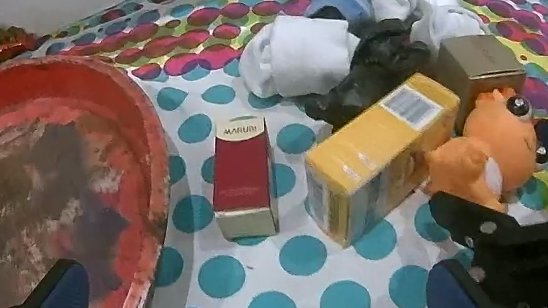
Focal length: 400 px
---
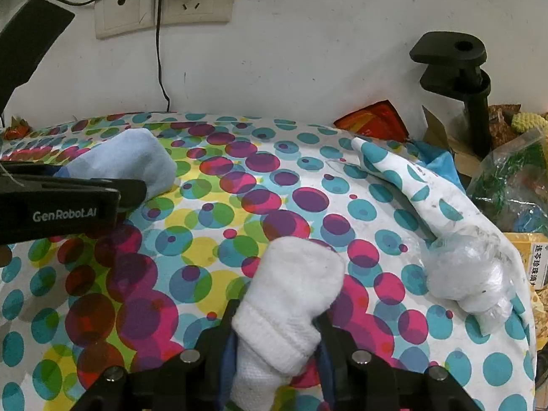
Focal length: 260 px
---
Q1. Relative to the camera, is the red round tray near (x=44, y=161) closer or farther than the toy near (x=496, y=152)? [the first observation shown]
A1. farther

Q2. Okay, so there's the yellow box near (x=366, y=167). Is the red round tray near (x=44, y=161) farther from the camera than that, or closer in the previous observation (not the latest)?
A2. farther

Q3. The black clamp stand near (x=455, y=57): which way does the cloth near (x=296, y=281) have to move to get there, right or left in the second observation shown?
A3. right

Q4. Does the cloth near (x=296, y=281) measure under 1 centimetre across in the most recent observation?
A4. no

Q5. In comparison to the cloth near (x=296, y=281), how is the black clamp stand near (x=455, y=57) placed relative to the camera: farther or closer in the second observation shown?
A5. farther

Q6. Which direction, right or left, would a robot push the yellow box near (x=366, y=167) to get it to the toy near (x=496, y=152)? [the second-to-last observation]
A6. right

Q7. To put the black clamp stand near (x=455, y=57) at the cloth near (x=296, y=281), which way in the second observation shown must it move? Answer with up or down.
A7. down

